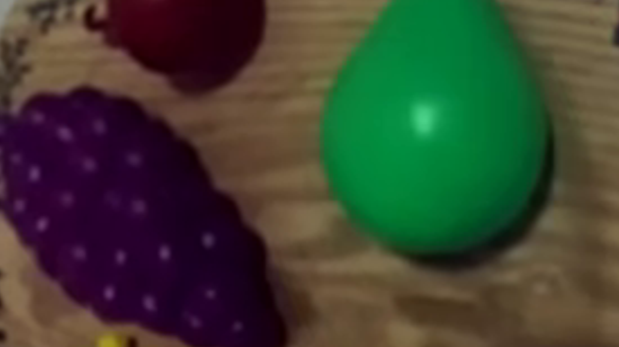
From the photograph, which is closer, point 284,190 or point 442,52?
point 442,52

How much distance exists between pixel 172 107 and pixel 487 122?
0.482ft

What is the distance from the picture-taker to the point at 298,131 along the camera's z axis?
31.3cm

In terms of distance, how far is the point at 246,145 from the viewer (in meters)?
0.321

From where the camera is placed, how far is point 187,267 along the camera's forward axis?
28.5cm

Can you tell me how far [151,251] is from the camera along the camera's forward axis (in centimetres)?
28.3

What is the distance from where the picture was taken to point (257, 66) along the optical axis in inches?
12.66

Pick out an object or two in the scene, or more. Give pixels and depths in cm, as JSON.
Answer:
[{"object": "small red fruit", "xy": [185, 1], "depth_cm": 28.8}]

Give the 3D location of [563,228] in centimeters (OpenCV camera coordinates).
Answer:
(8.0, 1.7, 26.8)

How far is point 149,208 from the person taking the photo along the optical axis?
0.927 ft

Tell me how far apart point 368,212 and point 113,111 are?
10.5 centimetres

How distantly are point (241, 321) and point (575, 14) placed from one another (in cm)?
14.8

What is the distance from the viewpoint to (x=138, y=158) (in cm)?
28.6

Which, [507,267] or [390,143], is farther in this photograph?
[507,267]

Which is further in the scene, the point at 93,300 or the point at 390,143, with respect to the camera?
the point at 93,300

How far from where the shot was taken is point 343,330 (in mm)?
299

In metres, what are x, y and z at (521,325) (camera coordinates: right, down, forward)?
(0.068, 0.049, 0.273)

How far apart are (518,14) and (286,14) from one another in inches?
3.44
